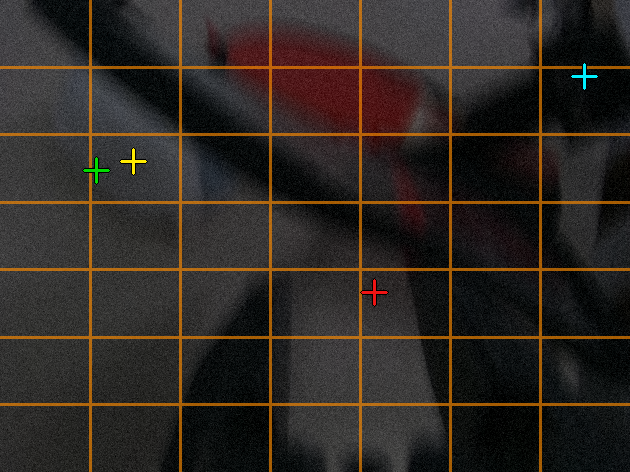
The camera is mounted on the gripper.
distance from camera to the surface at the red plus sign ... 18.5 centimeters
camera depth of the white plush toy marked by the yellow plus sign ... 15.2 centimeters
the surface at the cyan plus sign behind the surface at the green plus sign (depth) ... 4.5 centimeters
